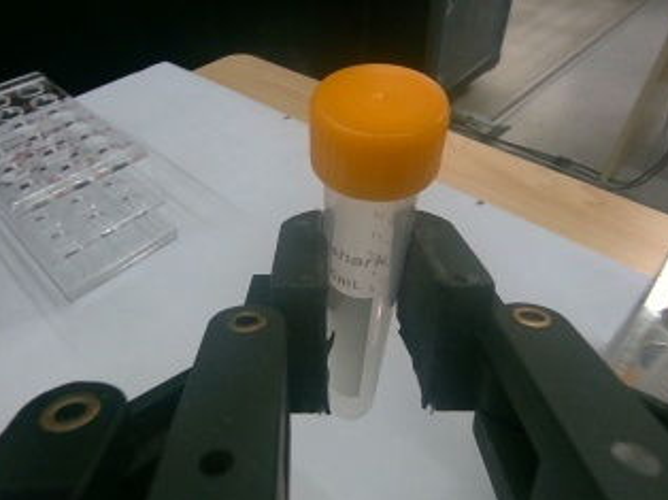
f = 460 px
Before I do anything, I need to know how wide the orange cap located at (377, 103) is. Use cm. My estimate is 1.8 cm.
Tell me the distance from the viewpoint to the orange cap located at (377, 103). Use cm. It's roughly 6.1 cm from the lens.
